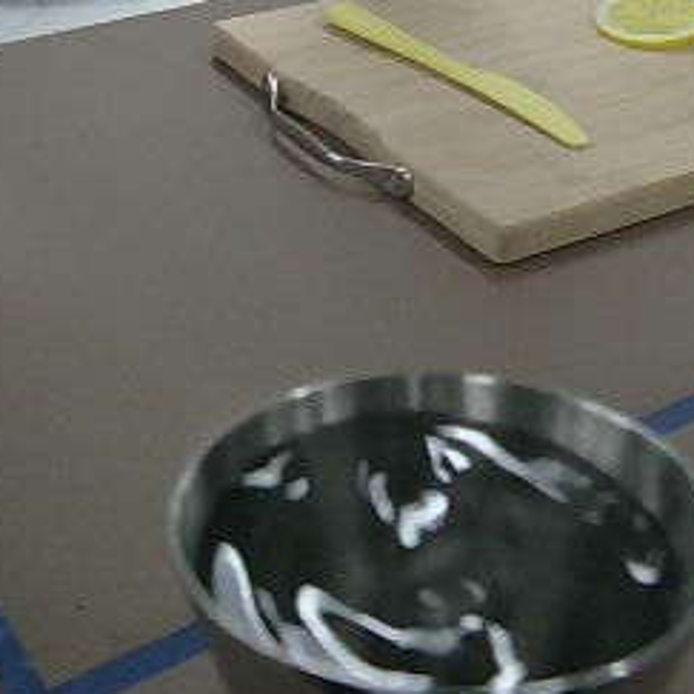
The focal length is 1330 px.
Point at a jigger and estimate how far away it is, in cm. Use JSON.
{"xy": [452, 578], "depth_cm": 12.8}
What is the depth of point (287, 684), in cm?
10.1
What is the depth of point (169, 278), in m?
0.497
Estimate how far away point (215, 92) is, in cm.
63.6
